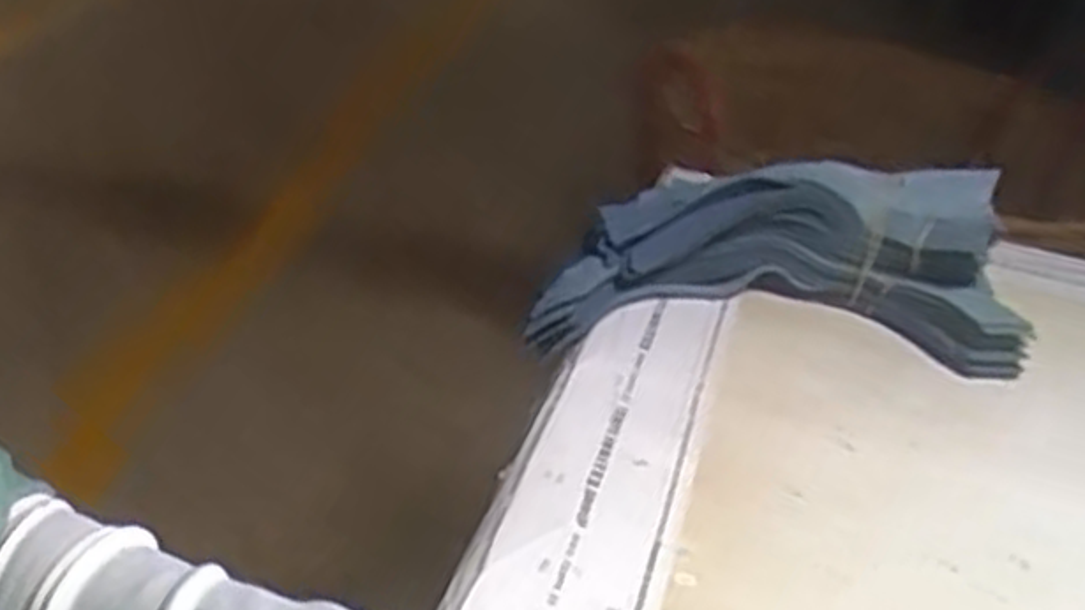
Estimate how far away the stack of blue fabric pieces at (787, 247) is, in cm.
58.9
